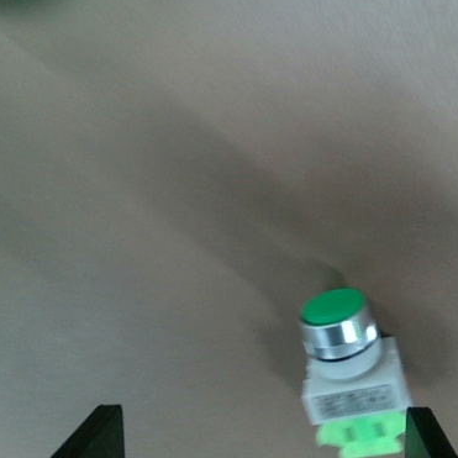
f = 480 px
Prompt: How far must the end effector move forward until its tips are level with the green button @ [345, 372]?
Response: 2.0 centimetres

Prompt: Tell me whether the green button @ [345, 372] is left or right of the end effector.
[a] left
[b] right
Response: [b]

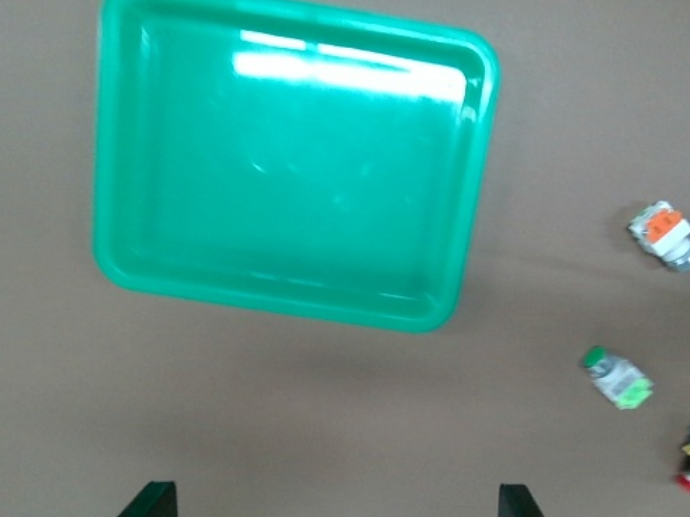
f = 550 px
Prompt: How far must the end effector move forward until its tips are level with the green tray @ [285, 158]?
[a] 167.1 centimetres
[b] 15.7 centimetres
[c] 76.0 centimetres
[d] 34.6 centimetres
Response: [d]

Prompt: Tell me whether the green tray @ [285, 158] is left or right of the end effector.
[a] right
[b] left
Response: [b]

